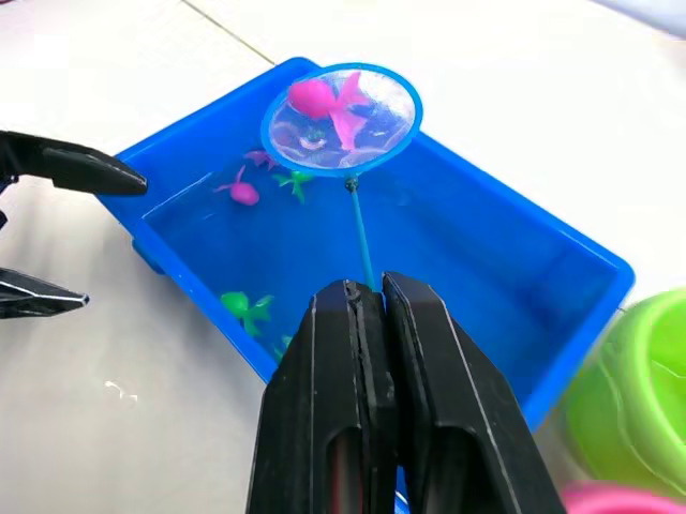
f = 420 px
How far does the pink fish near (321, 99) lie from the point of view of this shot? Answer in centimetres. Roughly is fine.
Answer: about 19 cm
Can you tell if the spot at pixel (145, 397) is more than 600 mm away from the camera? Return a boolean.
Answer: false
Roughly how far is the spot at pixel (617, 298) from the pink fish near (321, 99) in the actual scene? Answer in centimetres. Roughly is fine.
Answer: about 18 cm
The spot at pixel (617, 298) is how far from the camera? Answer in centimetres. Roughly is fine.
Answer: about 22 cm
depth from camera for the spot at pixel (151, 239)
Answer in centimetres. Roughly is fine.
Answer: about 26 cm
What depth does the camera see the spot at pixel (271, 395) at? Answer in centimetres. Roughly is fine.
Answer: about 6 cm
